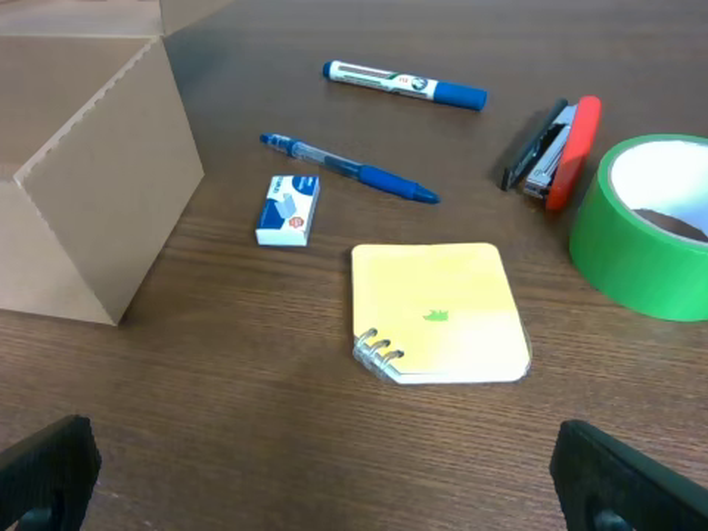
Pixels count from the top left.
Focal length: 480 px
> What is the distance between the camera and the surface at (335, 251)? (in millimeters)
290 mm from the camera.
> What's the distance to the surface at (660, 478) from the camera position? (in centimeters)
About 7.1 cm from the camera.
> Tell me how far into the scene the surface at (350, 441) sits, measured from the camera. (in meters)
0.215 m.
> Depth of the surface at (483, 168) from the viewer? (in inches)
Its depth is about 13.1 in.
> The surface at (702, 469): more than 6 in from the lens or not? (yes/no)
Yes
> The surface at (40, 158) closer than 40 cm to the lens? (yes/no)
Yes
